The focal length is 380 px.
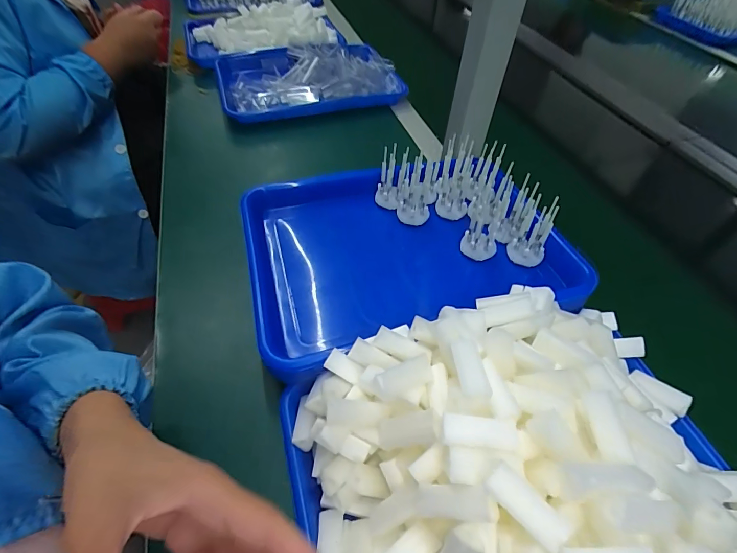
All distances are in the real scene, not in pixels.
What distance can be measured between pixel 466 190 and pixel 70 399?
1.471 ft

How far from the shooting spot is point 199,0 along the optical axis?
3.322ft

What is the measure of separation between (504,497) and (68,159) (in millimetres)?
963

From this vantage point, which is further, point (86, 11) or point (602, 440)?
point (86, 11)

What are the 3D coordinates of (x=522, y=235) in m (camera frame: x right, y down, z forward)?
(0.170, -0.045, 0.424)

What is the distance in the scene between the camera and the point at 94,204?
32.23 inches

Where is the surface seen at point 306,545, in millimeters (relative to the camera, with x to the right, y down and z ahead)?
(-32, 139, 198)

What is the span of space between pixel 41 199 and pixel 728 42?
1.814m

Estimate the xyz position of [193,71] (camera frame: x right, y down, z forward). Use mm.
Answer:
(-370, -435, 814)

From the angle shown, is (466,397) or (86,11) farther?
(86,11)

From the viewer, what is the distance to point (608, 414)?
241 mm

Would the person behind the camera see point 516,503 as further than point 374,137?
No

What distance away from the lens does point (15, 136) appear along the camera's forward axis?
0.641 m

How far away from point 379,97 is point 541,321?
1.833 feet

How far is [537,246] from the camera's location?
0.414 m

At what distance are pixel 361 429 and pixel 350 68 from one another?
2.323ft

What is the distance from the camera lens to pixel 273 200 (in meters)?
0.470

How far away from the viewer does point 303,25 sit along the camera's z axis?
877 mm

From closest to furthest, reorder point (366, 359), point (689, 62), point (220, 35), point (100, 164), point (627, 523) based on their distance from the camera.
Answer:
point (627, 523) → point (366, 359) → point (100, 164) → point (220, 35) → point (689, 62)

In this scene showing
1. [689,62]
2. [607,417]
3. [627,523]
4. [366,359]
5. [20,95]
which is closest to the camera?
[627,523]

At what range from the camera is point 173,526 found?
0.725 feet

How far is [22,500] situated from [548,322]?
0.360m

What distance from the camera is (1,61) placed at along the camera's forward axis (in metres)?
0.630
